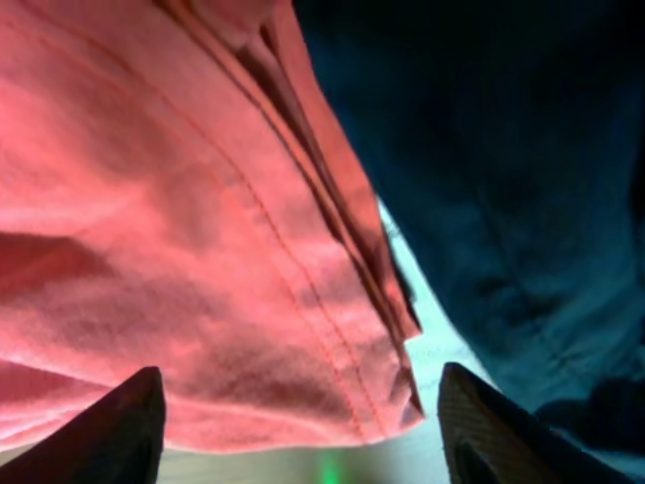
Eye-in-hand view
Is the red cloth at (128, 227) to the gripper's left or to its right?
[A] left
[B] right
A
Quick check: fingertips to the red cloth at (128, 227), along the approach axis, how far?
[A] 0.029 m
[B] 0.016 m
A
vertical gripper-frame offset to the red cloth at (128, 227)?
[A] 0.028 m up
[B] 0.028 m down
A
